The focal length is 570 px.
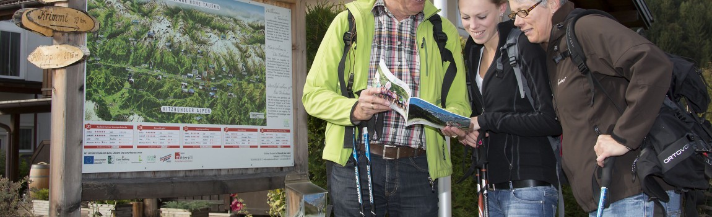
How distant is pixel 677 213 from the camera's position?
2.28 meters

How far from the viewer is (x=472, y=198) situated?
19.6 feet

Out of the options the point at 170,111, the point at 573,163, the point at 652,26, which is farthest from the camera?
the point at 652,26

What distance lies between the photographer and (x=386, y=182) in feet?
9.97

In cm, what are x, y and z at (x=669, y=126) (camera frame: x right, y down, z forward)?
(122, 7, 222)

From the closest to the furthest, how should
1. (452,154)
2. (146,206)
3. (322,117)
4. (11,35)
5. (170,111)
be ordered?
(322,117)
(170,111)
(452,154)
(146,206)
(11,35)

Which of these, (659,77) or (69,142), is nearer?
(659,77)

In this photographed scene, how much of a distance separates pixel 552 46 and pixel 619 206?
77 centimetres

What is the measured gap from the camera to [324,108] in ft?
9.79

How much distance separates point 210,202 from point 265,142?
6.24m

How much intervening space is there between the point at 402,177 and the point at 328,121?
52 cm

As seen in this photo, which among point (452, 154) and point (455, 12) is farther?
point (455, 12)

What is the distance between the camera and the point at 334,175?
3.12 meters

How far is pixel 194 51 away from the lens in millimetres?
4066

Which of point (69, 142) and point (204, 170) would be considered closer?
point (69, 142)

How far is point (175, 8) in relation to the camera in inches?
158

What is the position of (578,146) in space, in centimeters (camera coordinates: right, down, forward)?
(95, 16, 245)

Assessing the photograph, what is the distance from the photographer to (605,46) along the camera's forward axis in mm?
2250

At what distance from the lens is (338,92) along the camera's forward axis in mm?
3160

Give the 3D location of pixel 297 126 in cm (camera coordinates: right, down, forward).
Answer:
(-47, 14, 457)

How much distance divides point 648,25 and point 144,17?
10231 mm

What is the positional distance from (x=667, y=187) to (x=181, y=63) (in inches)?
120

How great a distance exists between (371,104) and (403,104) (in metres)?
0.16
